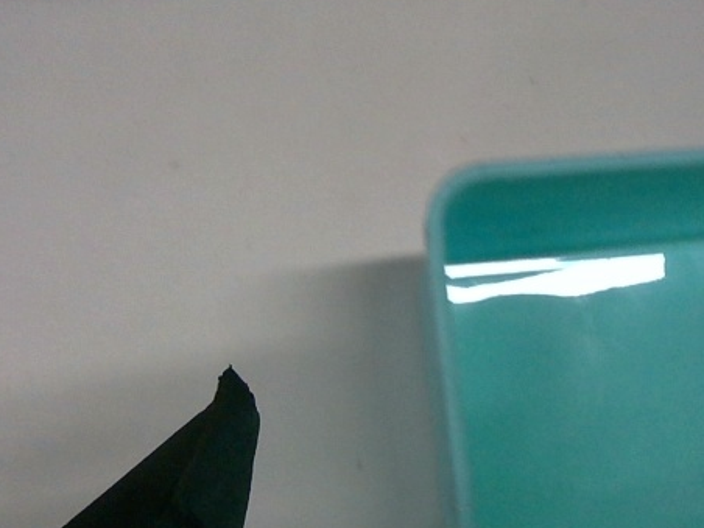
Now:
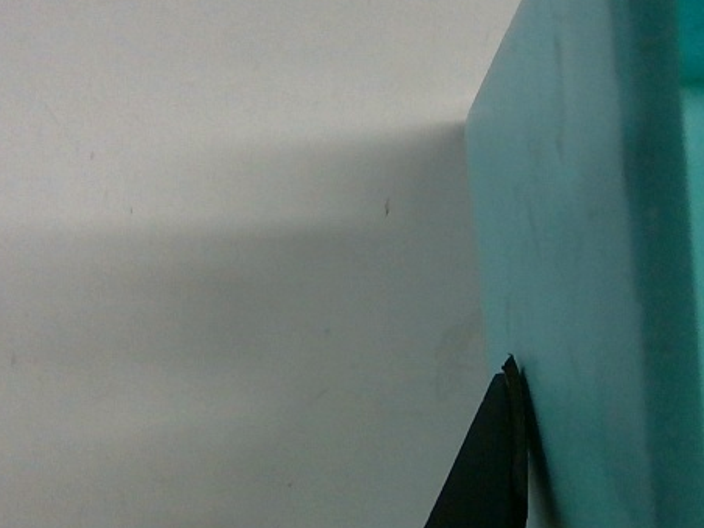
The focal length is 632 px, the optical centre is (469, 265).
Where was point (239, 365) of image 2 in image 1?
out of view
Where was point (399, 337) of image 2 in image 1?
out of view
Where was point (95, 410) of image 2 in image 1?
out of view
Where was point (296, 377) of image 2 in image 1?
out of view
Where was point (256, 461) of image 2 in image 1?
out of view
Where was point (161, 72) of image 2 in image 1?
[141, 372]
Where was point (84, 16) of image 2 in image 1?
[76, 341]
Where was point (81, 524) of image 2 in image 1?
out of view
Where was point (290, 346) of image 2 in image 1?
out of view
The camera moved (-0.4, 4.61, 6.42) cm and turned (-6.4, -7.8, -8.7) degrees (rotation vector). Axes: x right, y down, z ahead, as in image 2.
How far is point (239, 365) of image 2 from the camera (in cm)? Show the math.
Match in image 1: out of view, so can't triangulate
Depth ≈ 16.0 cm
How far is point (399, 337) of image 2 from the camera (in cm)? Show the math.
Match in image 1: out of view, so can't triangulate
Depth ≈ 16.1 cm
